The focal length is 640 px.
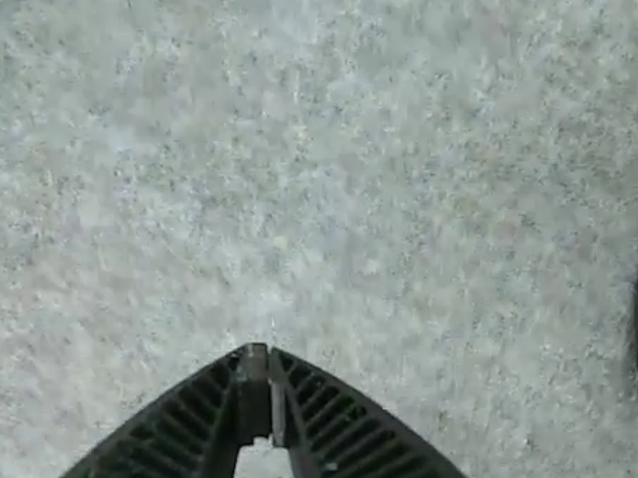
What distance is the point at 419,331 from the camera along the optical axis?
9.40 inches

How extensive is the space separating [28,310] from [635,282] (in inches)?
8.76

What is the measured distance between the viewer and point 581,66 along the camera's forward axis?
8.57 inches

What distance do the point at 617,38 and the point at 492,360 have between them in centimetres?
12.0

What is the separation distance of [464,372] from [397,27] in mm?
127

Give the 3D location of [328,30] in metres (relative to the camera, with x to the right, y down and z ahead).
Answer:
(0.003, -0.069, 0.213)

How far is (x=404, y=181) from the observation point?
225mm

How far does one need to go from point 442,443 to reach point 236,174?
0.430 ft

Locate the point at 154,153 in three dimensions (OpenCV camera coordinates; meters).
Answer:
(-0.057, -0.030, 0.222)

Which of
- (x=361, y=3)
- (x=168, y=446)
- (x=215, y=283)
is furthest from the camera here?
(x=215, y=283)

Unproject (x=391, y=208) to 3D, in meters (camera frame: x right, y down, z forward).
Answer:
(0.026, -0.011, 0.227)

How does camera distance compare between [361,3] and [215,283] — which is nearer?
[361,3]

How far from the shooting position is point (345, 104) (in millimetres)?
219

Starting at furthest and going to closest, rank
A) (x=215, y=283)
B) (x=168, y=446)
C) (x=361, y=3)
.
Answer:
1. (x=215, y=283)
2. (x=361, y=3)
3. (x=168, y=446)

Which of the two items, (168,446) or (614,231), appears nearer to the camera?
(168,446)

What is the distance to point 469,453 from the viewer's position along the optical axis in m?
0.251

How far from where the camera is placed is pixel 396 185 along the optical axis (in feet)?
0.740

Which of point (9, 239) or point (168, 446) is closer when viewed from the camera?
point (168, 446)

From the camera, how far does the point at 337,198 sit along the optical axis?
0.742 ft

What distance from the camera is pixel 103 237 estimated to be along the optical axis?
0.749ft

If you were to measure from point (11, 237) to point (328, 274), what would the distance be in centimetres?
11.5

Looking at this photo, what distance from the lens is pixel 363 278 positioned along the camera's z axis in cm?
23.3

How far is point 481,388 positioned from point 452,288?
0.043m
